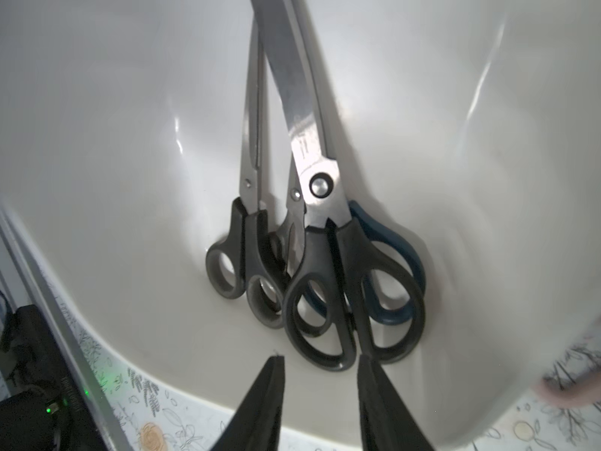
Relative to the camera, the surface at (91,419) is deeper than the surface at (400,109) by 138 millimeters.
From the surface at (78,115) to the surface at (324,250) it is 118 millimeters.
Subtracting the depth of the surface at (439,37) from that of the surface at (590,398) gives 24 millimeters.
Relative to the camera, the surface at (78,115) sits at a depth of 115 millimeters.
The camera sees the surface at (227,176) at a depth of 139 millimeters.
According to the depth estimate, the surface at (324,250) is 112 millimeters from the camera.
